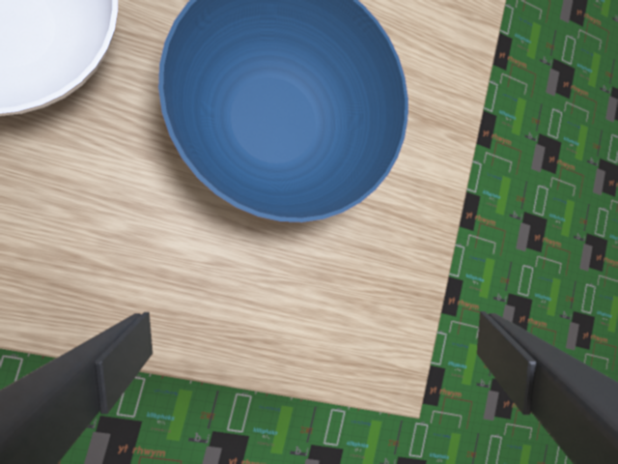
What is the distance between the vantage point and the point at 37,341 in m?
0.321

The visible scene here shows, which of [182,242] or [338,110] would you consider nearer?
[182,242]

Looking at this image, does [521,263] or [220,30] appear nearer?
[220,30]

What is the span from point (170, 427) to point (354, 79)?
3.263 ft

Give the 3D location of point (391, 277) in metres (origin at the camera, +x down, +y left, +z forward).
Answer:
(0.043, -0.077, 0.407)

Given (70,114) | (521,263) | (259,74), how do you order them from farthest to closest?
(521,263)
(259,74)
(70,114)

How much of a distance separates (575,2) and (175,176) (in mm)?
1703

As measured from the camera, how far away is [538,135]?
1.424 m

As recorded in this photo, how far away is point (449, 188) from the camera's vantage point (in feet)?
1.409

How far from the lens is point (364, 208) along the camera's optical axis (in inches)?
15.83

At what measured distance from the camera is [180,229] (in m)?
0.354

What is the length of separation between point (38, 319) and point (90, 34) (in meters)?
0.216

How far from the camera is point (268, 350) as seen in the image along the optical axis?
37.1cm

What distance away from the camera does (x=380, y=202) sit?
1.336 ft

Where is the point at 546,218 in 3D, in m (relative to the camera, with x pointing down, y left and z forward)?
(-0.043, -0.775, 1.420)

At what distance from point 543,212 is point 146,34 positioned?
1.396 m

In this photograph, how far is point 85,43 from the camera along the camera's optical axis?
32.6 cm
